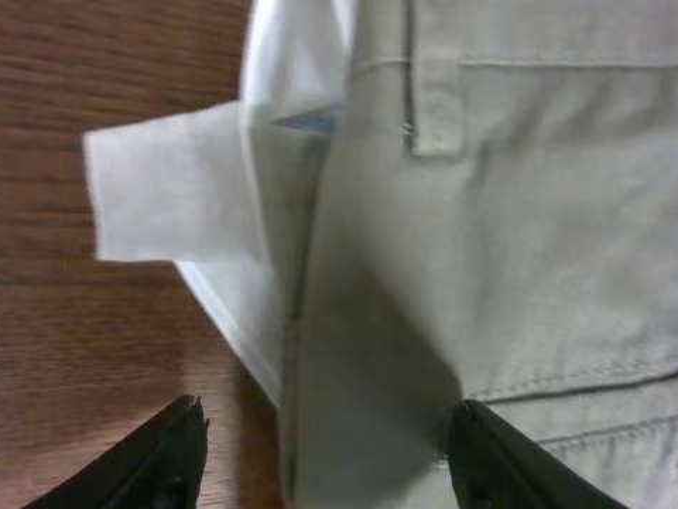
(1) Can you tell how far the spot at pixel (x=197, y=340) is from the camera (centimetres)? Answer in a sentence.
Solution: The camera is 10.8 cm from the spot at pixel (x=197, y=340).
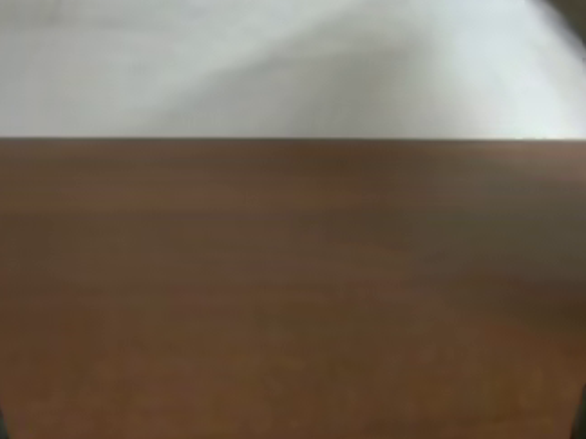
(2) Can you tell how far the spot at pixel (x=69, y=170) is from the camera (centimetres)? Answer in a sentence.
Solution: The camera is 55.5 cm from the spot at pixel (x=69, y=170).
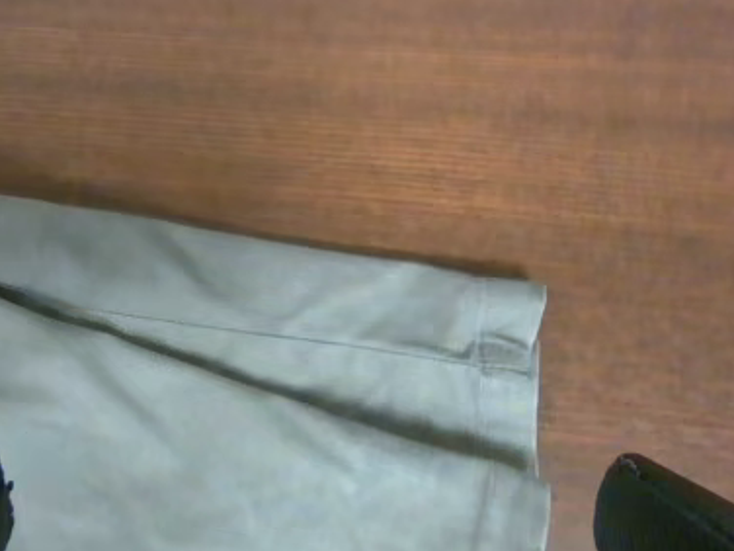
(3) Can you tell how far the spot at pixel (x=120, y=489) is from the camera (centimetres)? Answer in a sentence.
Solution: The camera is 20.3 cm from the spot at pixel (x=120, y=489).
